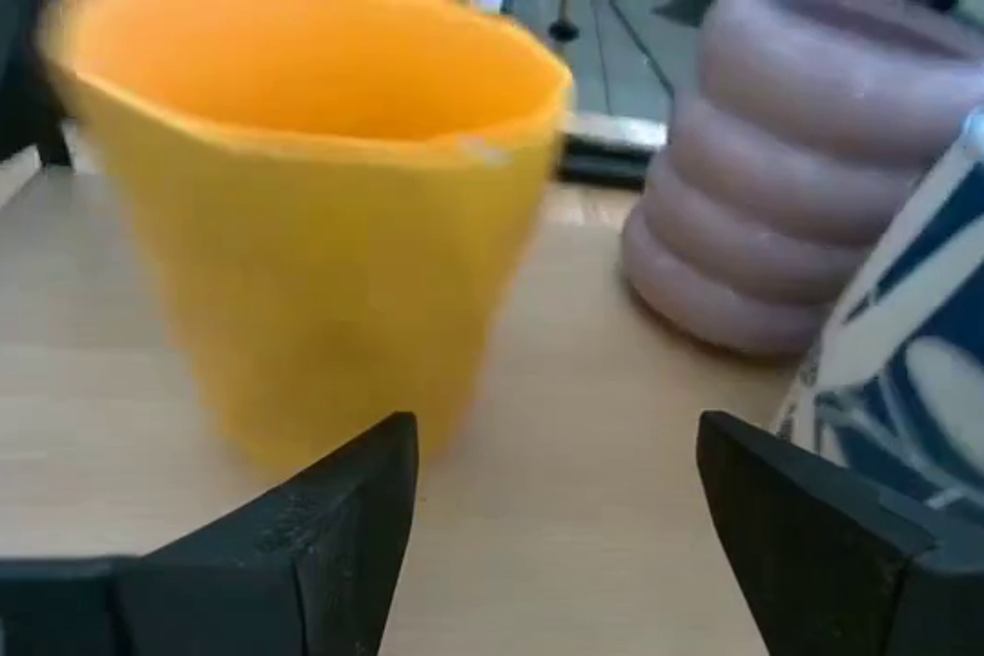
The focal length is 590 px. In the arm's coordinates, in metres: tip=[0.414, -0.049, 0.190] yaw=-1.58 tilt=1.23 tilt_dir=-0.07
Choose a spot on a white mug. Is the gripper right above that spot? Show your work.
White mug: pixel (977, 347)
Where the gripper would land: (510, 576)
Offset right in the image ≈ 0.061 m
Offset up in the image ≈ 0.000 m
Image right, in the arm's axes = (cos(yaw), sin(yaw)) = (cos(-1.58), sin(-1.58)) = (-0.009, -1.000)
Image up, in the arm's axes = (-sin(yaw), cos(yaw)) = (1.000, -0.009)
Move = offset right × image right + offset up × image up = 0.061 × (-0.009, -1.000) + 0.000 × (1.000, -0.009) = (-0.001, -0.061) m
Goal = tip + move = (0.414, -0.049) + (-0.001, -0.061) = (0.413, -0.110) m
Length of the move = √((-0.001)² + (-0.061)²) = 0.061 m
Lined up (within 0.02 m)? 0.061 ≥ 0.02, so no
